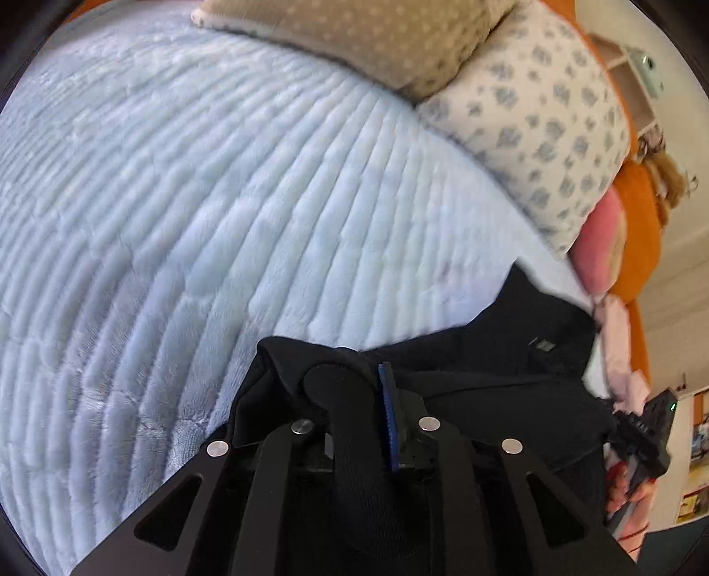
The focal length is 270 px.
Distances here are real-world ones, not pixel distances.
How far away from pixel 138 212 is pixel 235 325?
90 mm

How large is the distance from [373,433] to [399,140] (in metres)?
0.281

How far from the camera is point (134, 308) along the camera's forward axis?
0.099 m

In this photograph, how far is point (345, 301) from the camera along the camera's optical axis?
0.161m

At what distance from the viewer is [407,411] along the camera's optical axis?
92 millimetres

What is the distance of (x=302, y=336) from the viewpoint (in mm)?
141

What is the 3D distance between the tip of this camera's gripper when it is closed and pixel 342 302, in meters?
0.046

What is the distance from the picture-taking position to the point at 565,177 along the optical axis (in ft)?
0.952

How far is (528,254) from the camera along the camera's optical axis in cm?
32.5

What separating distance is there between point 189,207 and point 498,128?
364 millimetres

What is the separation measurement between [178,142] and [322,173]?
110 mm

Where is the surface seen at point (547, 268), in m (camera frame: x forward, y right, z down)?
(0.357, 0.307, -0.056)

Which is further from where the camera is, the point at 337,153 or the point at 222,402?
the point at 337,153

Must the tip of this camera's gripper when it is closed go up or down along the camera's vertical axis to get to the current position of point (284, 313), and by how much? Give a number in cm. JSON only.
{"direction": "up", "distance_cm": 3.0}

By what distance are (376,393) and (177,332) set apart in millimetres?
96

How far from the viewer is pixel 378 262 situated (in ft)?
0.595

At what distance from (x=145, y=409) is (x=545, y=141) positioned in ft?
1.603

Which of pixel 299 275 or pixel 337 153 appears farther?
pixel 337 153

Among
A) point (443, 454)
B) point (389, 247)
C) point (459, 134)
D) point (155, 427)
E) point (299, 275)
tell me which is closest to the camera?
point (443, 454)

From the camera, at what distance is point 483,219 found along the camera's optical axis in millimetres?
280

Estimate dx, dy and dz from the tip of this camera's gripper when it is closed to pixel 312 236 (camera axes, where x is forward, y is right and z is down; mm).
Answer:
(31, -27, -76)

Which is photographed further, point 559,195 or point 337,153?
point 559,195

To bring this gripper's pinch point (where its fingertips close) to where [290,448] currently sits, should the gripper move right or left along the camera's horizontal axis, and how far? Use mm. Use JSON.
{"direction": "left", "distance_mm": 20}

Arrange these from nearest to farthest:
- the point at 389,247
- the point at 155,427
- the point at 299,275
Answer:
1. the point at 155,427
2. the point at 299,275
3. the point at 389,247

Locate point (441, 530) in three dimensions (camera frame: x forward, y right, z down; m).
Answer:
(0.042, 0.018, 0.050)

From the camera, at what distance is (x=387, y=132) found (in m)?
0.249

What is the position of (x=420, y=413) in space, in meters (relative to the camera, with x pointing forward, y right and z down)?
(0.092, 0.023, 0.040)
